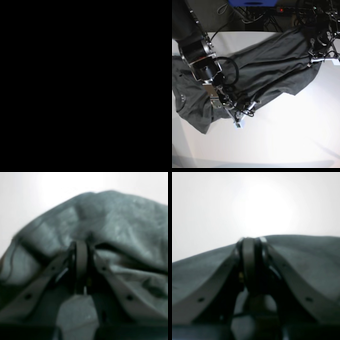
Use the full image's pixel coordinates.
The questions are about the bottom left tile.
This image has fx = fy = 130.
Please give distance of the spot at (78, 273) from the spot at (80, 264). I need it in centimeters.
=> 0.8 cm
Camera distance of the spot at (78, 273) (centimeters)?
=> 9.8 cm
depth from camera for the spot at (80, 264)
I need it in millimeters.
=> 98 mm
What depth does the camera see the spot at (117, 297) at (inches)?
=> 2.5 in
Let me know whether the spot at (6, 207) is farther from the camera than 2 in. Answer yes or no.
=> yes
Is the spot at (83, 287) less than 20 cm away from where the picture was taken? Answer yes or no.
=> yes
